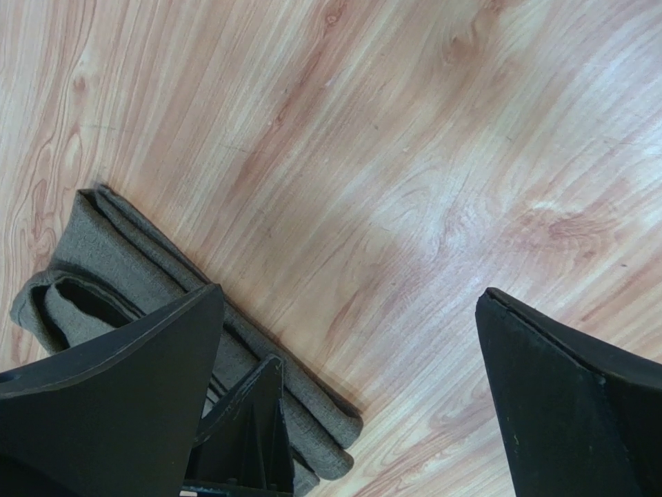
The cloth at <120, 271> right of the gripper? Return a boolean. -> False
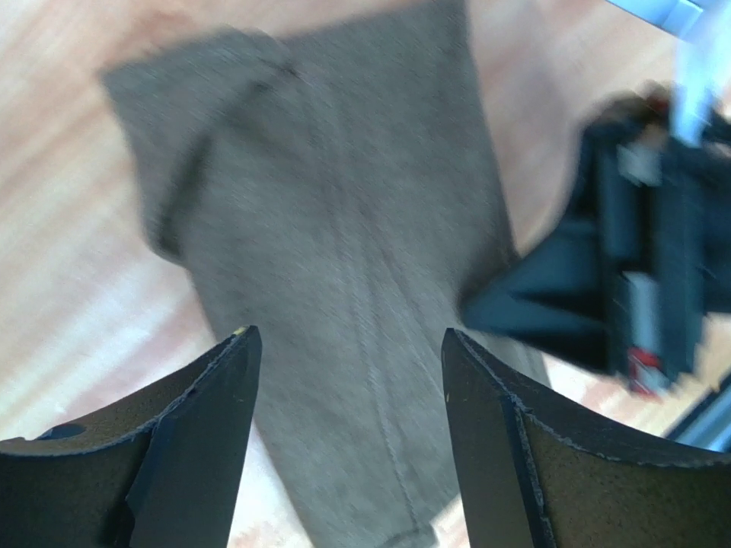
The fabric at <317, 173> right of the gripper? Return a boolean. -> False
